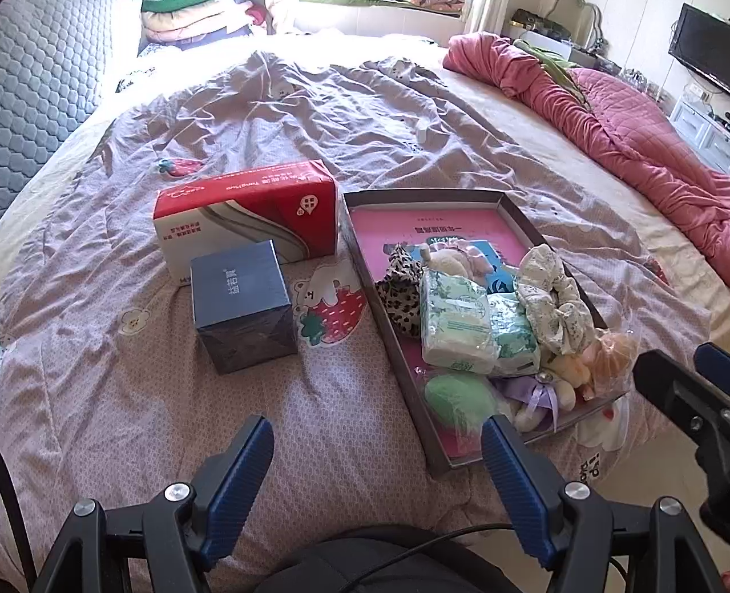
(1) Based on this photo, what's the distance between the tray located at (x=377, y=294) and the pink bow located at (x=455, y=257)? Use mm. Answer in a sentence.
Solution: Going straight from the tray located at (x=377, y=294) to the pink bow located at (x=455, y=257) covers 86 millimetres.
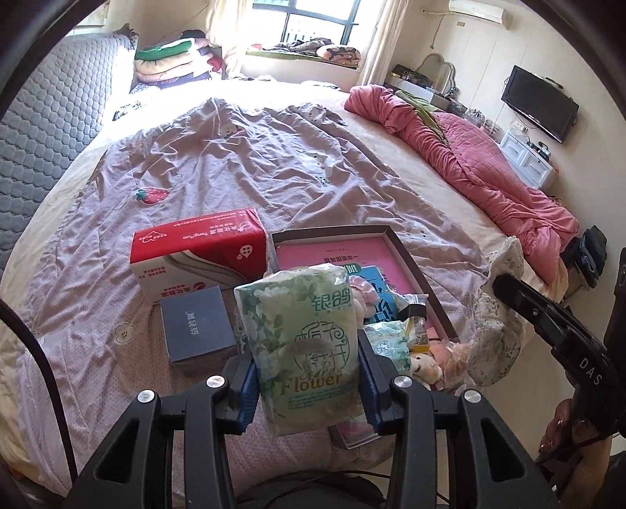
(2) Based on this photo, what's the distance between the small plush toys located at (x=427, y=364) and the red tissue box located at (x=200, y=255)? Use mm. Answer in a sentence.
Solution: Going straight from the small plush toys located at (x=427, y=364) to the red tissue box located at (x=200, y=255) covers 304 millimetres.
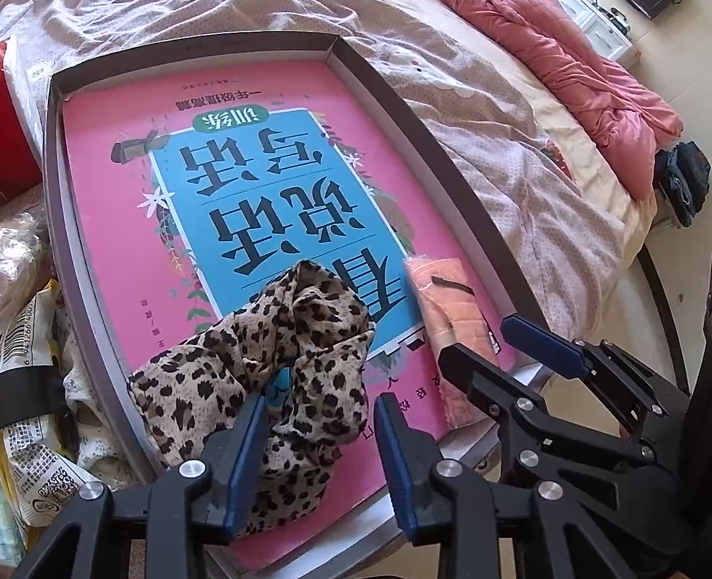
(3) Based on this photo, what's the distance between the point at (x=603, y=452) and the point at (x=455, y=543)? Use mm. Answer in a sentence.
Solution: Going straight from the point at (x=603, y=452) to the point at (x=455, y=543) covers 83 millimetres.
